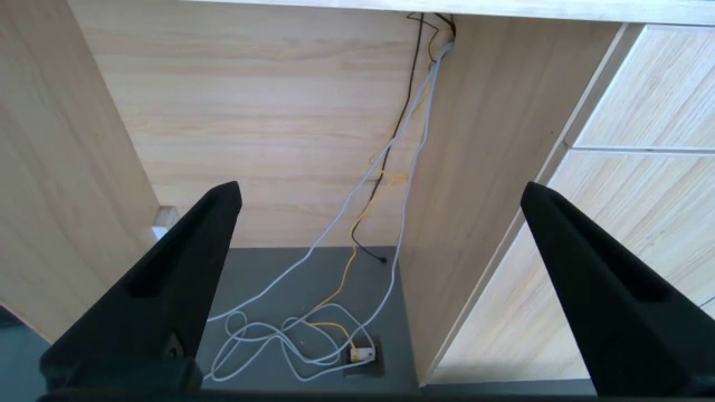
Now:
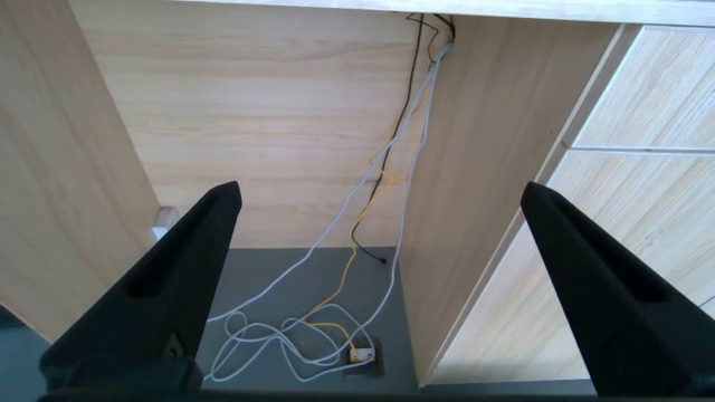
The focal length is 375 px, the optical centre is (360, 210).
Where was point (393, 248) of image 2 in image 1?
[394, 247]
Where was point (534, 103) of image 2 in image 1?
[535, 103]
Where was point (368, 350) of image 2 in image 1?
[368, 349]
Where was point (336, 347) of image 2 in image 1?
[337, 347]
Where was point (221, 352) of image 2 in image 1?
[221, 351]
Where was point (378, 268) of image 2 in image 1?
[378, 268]
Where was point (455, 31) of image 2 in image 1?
[455, 30]
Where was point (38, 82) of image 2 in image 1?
[37, 81]
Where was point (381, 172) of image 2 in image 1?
[381, 171]
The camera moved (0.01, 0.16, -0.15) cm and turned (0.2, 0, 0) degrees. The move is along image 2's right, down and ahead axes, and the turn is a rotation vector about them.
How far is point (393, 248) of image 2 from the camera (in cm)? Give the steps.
In image 1: (394, 247)
Lens distortion: small
Corrected for the turn = (394, 247) rotated by (-0.2, 0, 0) degrees = (394, 248)
Disparity in x = 394 - 393 = 1 px, too small to triangulate
Estimated depth ≈ 119.1 cm
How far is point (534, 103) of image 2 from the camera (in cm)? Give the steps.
In image 1: (535, 103)
Lens distortion: small
Corrected for the turn = (535, 103) rotated by (-0.2, 0, 0) degrees = (535, 104)
Disparity in x = 535 - 534 = 1 px, too small to triangulate
Estimated depth ≈ 44.6 cm
